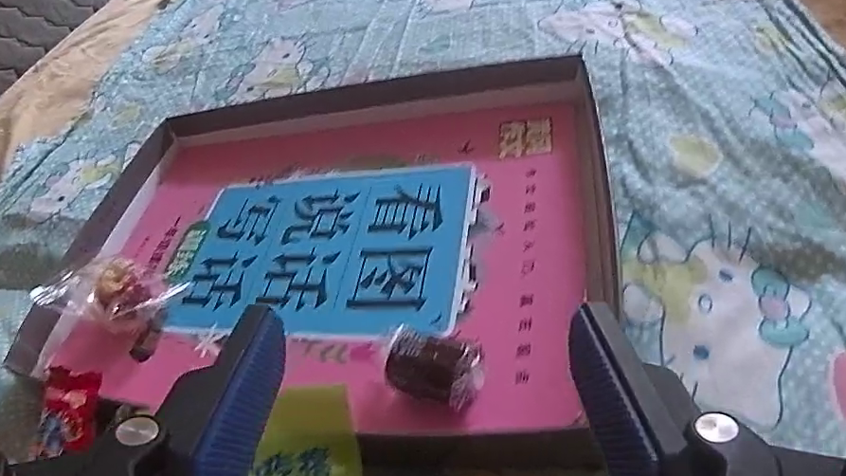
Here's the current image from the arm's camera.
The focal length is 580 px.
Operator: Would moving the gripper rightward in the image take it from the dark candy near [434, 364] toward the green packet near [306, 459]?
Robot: No.
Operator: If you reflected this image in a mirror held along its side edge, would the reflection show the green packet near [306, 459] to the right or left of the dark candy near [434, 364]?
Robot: Right.
